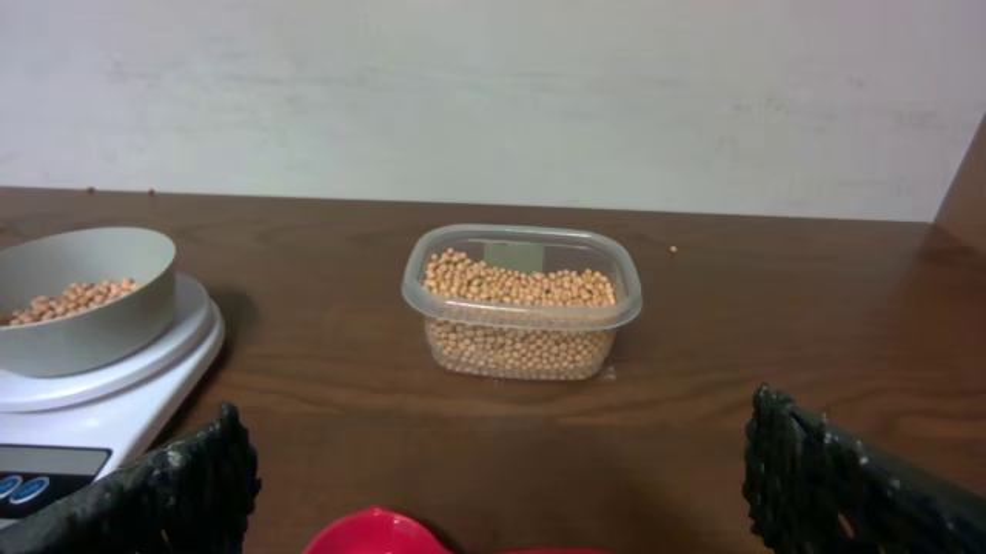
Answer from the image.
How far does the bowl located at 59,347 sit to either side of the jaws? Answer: The lateral shift required before the jaws line up with the bowl located at 59,347 is 9.3in to the left.
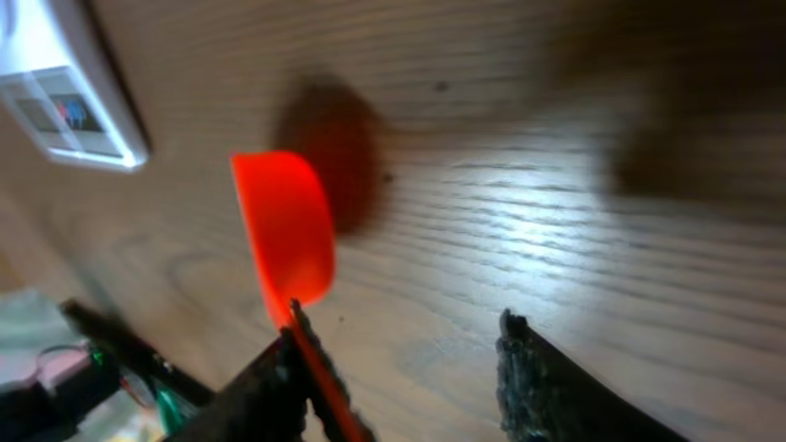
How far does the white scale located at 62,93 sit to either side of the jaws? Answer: The lateral shift required before the jaws line up with the white scale located at 62,93 is 7.6in to the left.
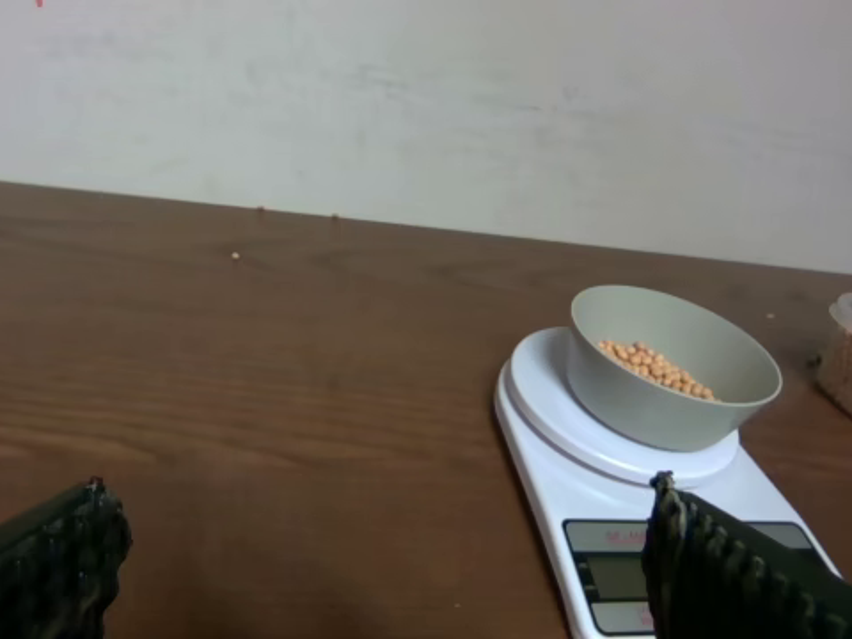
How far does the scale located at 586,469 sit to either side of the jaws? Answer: The lateral shift required before the jaws line up with the scale located at 586,469 is 4.2in to the right.
